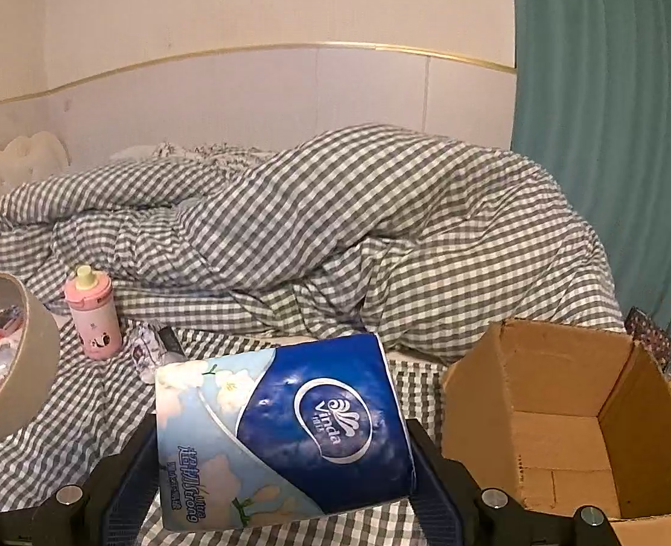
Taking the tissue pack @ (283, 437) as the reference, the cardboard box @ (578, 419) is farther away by 13.8 in.
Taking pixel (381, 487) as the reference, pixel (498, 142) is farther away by 44.9 in.
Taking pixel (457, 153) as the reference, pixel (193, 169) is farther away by 6.8 in.
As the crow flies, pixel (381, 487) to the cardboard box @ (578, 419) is 20.7 in.
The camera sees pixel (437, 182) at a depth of 21.1 in.
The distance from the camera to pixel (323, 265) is 22.7 in.
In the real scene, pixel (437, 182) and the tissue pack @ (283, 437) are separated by 20.0 in, point to point.
